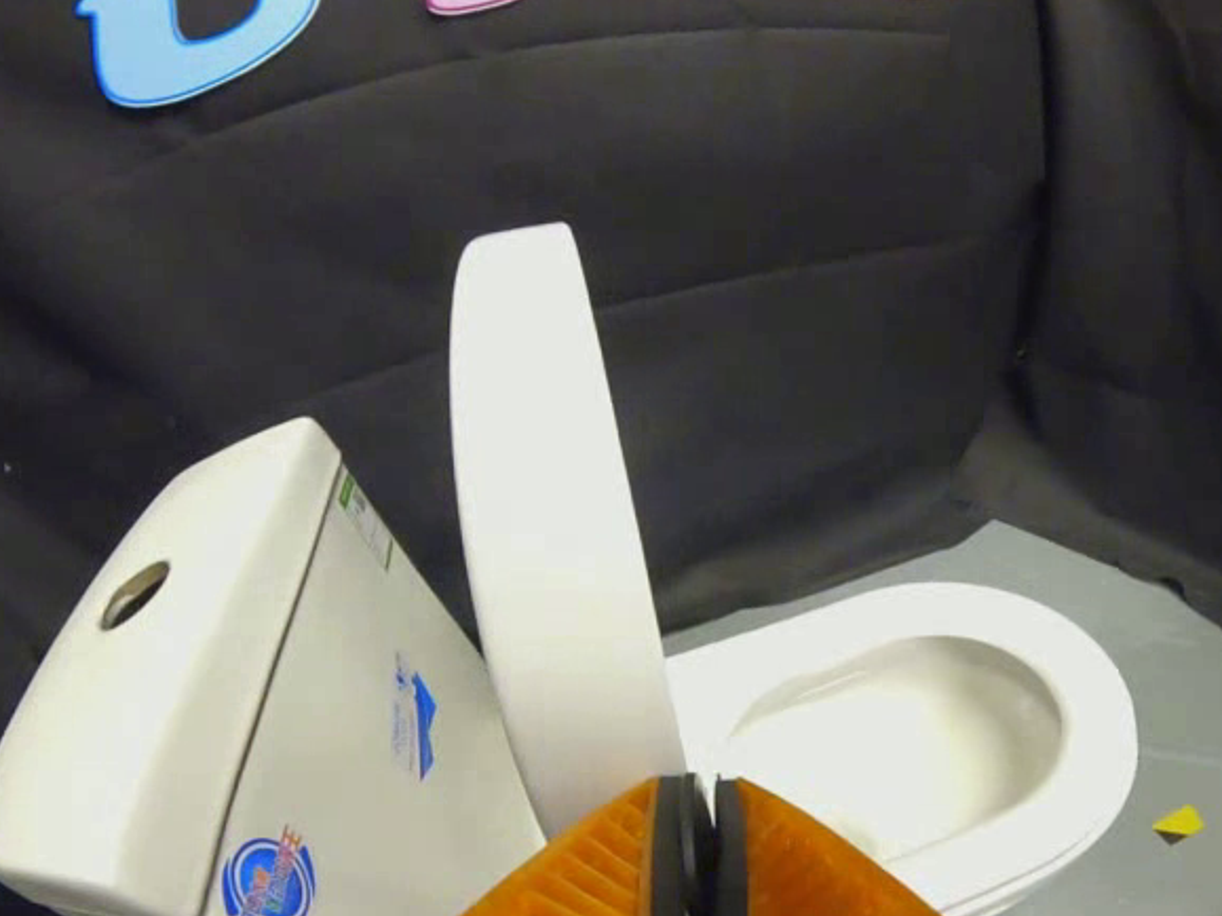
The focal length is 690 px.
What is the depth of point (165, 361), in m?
0.614
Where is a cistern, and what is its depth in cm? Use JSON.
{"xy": [176, 674], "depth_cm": 17.7}
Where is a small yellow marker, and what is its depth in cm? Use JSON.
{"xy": [1178, 822], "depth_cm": 63.6}
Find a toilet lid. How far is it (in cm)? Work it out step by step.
Location: (549, 547)
Edges: (464, 545), (634, 510)
Size in pixels = sqrt((634 - 464)**2 + (545 - 510)**2) = 174 px
Real size ~ 3.4 cm
Distance = focal length * real size / size in pixels = 690 * 3.4 / 174 = 13.5 cm
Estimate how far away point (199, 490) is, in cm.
31.7
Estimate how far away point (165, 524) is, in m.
0.283
